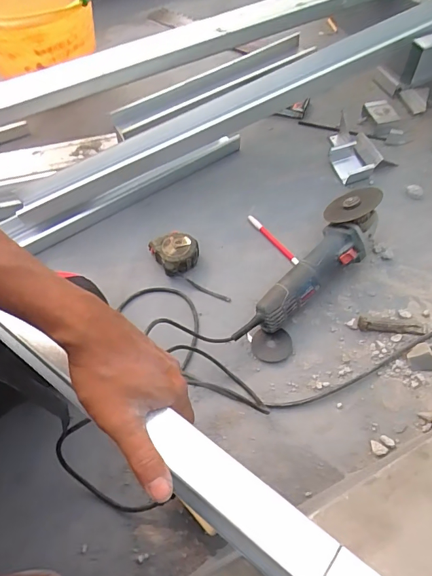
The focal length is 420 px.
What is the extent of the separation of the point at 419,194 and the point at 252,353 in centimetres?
46.0

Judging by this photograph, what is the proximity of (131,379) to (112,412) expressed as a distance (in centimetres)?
2.6

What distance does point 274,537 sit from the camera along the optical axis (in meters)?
0.283

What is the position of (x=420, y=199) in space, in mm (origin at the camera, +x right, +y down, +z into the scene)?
(391, -168, 799)

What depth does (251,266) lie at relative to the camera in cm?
76.3

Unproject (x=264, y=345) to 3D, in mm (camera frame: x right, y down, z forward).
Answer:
(77, 92, 673)

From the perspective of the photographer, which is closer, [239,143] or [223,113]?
[223,113]

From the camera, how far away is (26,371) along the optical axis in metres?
0.439

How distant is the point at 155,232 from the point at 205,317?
20.6 cm

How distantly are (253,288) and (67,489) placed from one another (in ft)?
1.355

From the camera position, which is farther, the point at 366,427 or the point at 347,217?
the point at 347,217

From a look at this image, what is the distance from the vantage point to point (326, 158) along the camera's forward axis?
2.914 feet

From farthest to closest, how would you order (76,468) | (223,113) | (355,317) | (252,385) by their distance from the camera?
(223,113), (355,317), (252,385), (76,468)

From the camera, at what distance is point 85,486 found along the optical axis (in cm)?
56.3

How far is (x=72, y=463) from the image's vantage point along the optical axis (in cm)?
55.4

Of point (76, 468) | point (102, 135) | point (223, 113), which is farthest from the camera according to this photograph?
point (102, 135)

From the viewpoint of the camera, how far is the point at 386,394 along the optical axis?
0.622m

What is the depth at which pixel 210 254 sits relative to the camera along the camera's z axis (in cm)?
78.5

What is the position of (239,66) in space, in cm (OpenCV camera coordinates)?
(5.7, -52.5, 99.0)

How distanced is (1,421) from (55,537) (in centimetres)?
16.8

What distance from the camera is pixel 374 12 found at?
1.032 m

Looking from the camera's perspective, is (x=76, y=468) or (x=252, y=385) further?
(x=252, y=385)

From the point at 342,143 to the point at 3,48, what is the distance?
29.04 inches
